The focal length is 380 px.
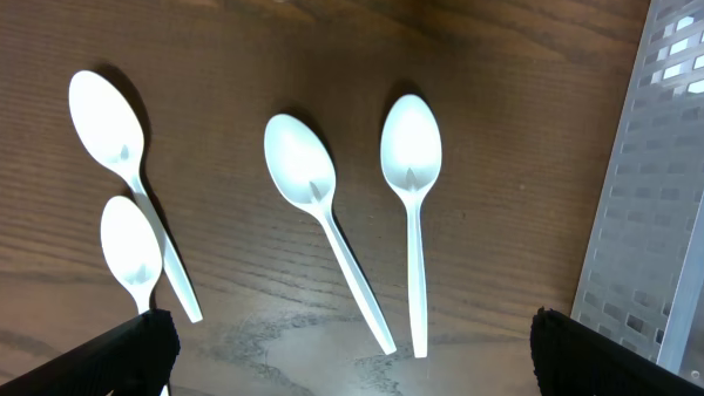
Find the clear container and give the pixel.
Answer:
[675,161]

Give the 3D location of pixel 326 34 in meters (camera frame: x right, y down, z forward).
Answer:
(-0.016, -0.103, 0.238)

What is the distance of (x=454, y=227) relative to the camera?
0.246 metres

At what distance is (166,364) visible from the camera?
9.1 centimetres

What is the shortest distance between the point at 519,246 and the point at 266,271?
16.4cm

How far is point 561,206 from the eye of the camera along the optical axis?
0.247m

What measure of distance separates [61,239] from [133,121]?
0.093 meters

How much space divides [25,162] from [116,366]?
0.790 feet

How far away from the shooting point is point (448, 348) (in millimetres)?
251

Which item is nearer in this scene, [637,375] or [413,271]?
[637,375]

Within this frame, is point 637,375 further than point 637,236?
No

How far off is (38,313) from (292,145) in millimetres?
203

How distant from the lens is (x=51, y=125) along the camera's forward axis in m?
0.239

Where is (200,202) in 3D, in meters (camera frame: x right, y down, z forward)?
(-0.098, 0.003, 0.243)

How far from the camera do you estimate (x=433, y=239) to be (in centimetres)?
24.7

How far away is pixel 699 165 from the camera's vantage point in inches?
6.87

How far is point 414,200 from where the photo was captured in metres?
0.240

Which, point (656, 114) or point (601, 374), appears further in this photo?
point (656, 114)
